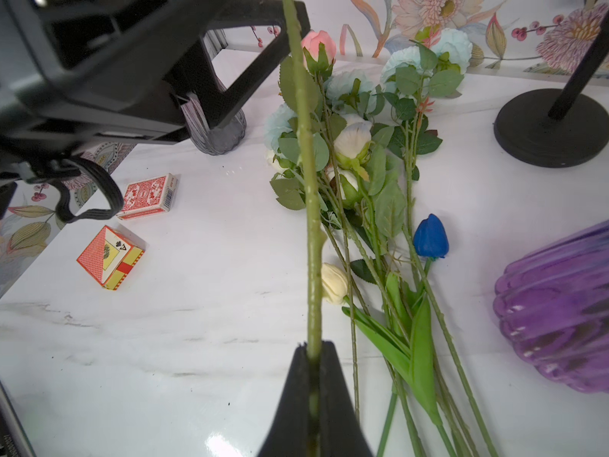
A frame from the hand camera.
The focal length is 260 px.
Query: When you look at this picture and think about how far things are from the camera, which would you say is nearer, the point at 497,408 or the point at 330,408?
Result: the point at 330,408
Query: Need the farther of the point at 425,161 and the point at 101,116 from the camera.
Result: the point at 425,161
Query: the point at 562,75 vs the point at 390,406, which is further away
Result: the point at 562,75
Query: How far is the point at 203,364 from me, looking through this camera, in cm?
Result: about 31.1 cm
